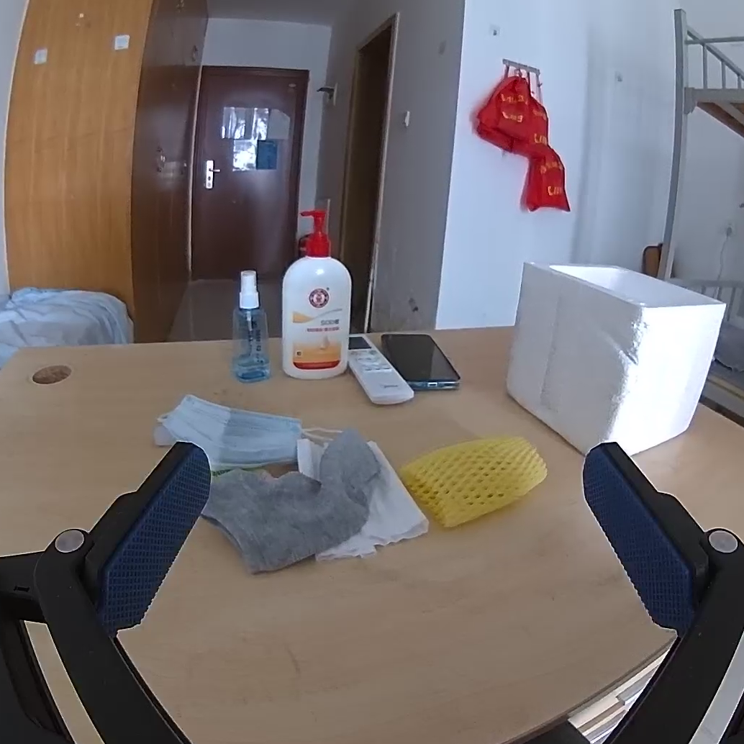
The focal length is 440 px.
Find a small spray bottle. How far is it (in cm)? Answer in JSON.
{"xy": [250, 329], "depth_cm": 48.7}
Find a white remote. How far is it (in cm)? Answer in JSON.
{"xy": [378, 378], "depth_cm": 50.0}
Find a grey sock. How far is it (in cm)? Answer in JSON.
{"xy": [278, 521], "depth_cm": 26.4}
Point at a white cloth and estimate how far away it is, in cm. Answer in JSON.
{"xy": [394, 514], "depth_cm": 30.3}
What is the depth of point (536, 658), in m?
0.19
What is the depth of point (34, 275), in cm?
132.7
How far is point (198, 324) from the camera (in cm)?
280.3
